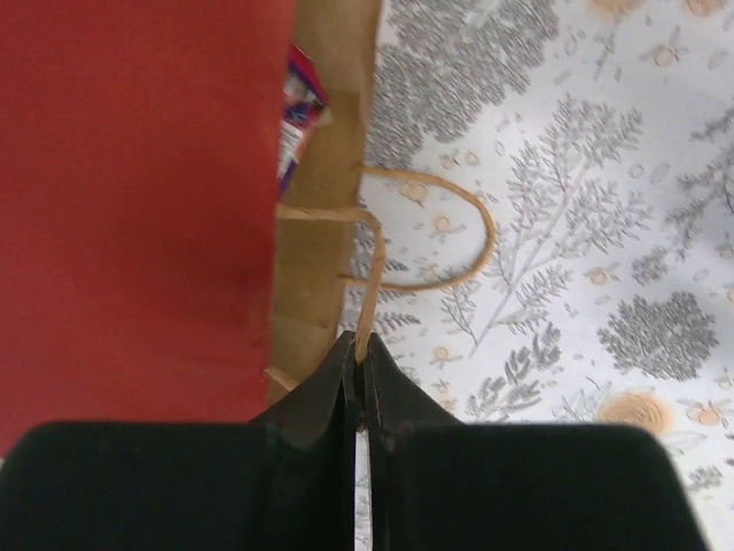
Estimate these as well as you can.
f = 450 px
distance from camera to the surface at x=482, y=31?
23.2 cm.
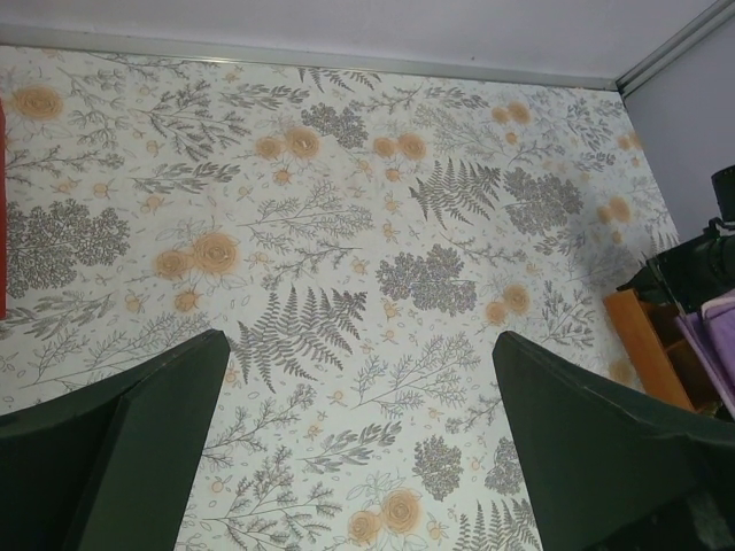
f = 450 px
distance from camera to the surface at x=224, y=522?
37.8 cm.
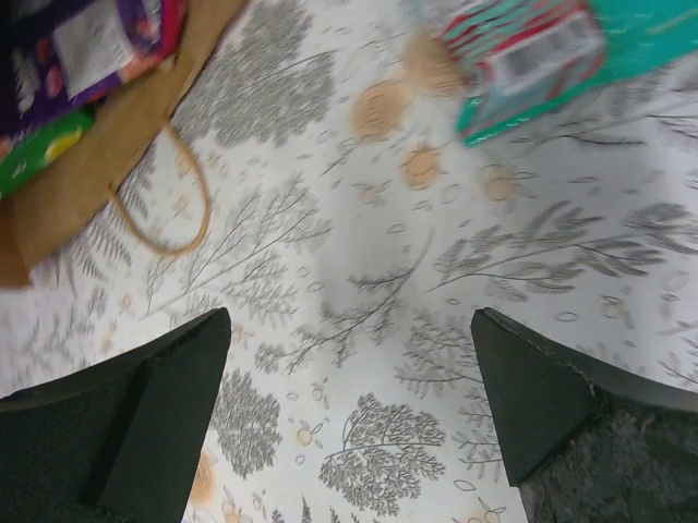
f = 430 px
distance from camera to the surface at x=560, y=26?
15.4 cm.
